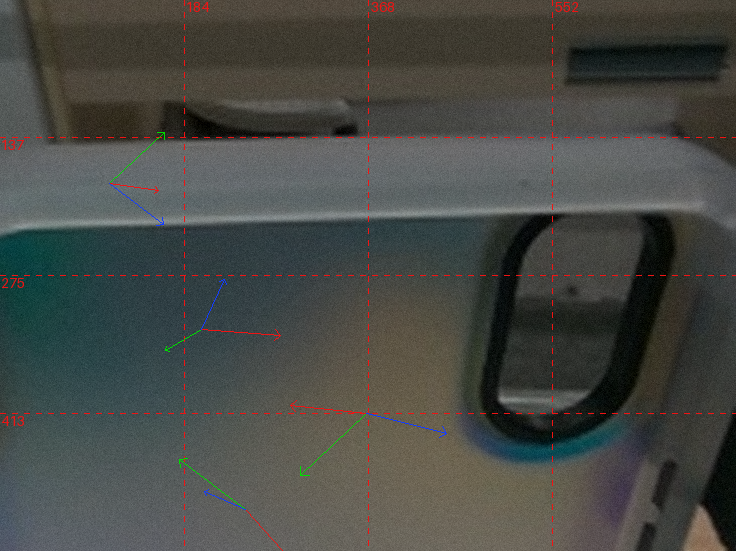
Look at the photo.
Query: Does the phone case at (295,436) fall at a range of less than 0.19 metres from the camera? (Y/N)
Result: Y
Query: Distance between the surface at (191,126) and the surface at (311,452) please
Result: approx. 1.95 metres
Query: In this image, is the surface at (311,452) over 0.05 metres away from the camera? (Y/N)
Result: Y
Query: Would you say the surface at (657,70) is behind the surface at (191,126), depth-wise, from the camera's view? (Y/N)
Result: N
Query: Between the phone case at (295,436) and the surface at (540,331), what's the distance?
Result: approx. 1.40 metres
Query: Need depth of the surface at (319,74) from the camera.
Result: approx. 1.33 metres
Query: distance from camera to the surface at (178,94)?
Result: approx. 1.36 metres
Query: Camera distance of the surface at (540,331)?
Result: approx. 1.45 metres
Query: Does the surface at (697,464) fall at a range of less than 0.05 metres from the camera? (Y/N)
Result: N
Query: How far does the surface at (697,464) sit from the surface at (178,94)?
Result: approx. 1.36 metres
